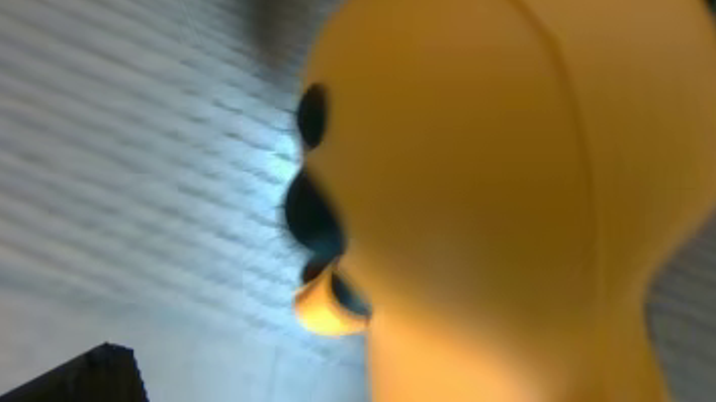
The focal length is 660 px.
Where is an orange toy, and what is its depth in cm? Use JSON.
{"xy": [524, 108], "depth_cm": 7.5}
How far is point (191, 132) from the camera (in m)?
0.141
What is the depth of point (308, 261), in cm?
15.5
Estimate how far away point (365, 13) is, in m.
0.082
